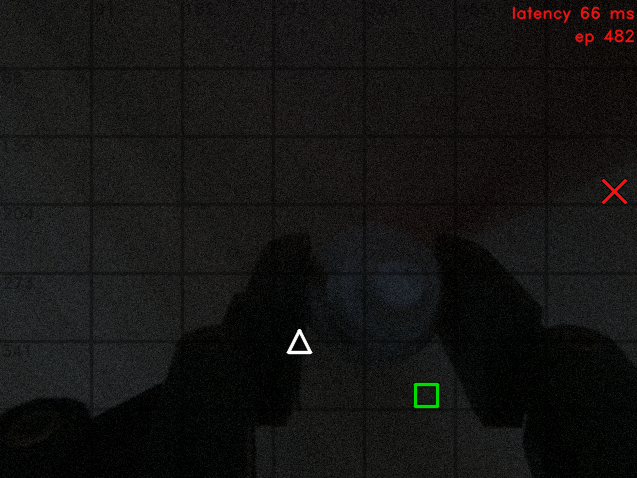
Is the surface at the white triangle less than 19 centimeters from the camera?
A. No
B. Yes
B
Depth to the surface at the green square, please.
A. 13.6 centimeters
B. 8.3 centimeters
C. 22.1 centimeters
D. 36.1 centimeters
A
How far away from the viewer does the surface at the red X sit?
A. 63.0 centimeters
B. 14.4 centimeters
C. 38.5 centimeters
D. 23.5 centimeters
B
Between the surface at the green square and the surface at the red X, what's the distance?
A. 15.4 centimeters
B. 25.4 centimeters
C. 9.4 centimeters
C
